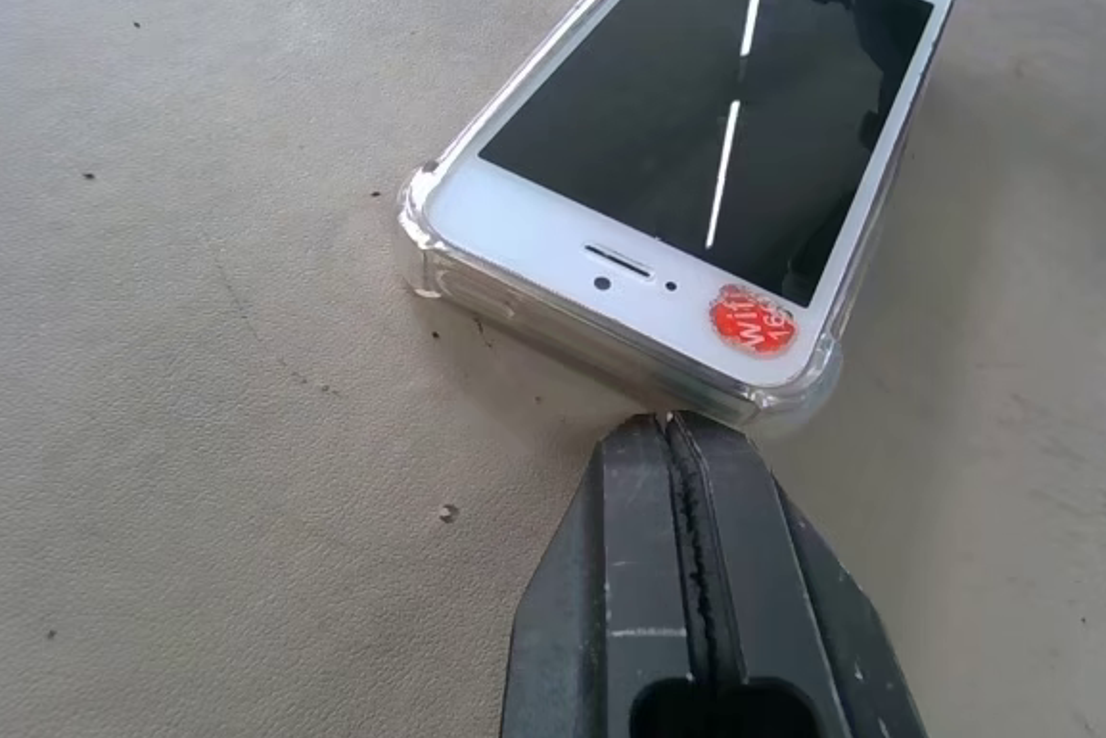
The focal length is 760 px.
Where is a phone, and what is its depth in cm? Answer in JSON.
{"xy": [656, 206], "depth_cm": 10.6}
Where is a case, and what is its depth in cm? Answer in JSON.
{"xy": [664, 378], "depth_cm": 9.6}
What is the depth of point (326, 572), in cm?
8.8
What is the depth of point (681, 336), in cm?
9.5
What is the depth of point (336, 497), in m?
0.09
